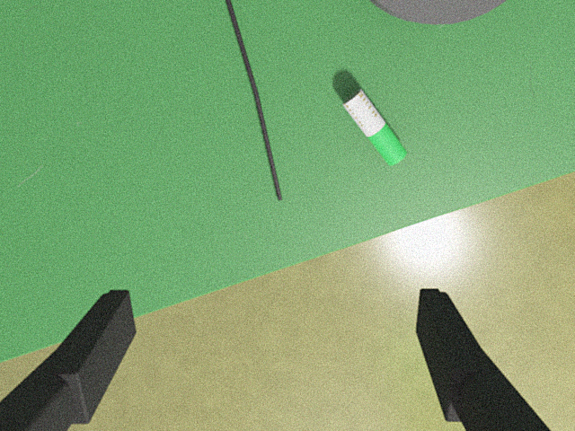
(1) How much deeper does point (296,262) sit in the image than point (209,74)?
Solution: 5.0 centimetres
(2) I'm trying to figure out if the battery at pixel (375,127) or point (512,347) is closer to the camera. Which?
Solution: The battery at pixel (375,127)
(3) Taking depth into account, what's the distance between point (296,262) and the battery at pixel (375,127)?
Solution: 11.2 centimetres
